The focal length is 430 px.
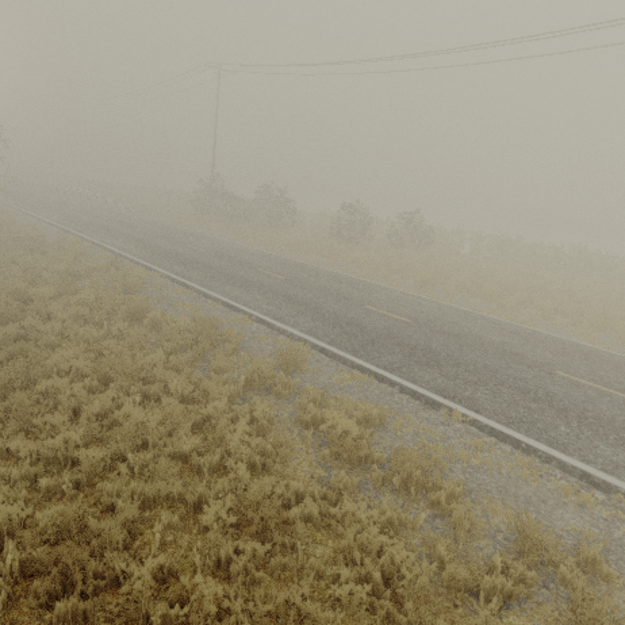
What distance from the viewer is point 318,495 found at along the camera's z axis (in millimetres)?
6319

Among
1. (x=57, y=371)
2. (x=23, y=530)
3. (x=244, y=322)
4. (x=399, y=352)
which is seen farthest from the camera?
(x=244, y=322)

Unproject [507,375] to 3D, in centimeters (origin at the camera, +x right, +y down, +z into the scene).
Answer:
(460, 148, 1091)

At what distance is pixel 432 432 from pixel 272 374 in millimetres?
3504

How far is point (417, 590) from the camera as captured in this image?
530cm

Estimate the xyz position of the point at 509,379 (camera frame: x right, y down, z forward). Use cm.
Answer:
(454, 155, 1071)

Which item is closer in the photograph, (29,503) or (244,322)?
(29,503)

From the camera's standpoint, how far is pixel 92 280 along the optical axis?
15392 millimetres

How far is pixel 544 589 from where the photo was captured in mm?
5618

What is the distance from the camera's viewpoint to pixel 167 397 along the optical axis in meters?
8.90

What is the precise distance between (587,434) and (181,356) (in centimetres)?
851

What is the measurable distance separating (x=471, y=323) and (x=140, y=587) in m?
12.5

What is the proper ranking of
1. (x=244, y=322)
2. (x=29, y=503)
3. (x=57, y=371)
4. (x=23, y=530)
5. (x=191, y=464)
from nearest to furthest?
(x=23, y=530), (x=29, y=503), (x=191, y=464), (x=57, y=371), (x=244, y=322)

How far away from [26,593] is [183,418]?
3406 mm

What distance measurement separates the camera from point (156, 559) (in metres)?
4.73

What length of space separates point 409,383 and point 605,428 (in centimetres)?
367

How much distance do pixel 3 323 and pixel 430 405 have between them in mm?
10708

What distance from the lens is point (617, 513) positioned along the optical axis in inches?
277

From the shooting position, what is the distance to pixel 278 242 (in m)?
27.3

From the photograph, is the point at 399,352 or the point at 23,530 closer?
the point at 23,530

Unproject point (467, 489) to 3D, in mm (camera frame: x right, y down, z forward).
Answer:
(2391, 2760, 7164)

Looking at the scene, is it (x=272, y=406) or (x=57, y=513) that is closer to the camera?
(x=57, y=513)

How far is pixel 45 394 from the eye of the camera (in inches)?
308
